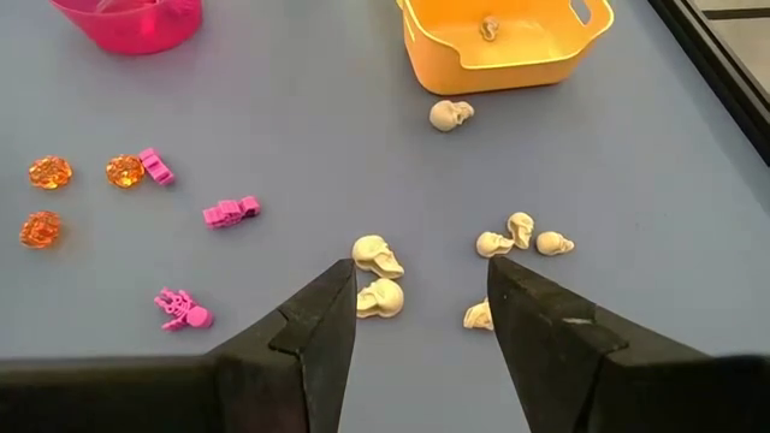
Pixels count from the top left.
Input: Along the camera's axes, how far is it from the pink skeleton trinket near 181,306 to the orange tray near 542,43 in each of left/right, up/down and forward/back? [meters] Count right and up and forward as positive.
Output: 0.263, 0.211, 0.135
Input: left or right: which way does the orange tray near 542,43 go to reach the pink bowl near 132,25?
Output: left
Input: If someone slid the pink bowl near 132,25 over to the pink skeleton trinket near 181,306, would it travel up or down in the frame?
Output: down
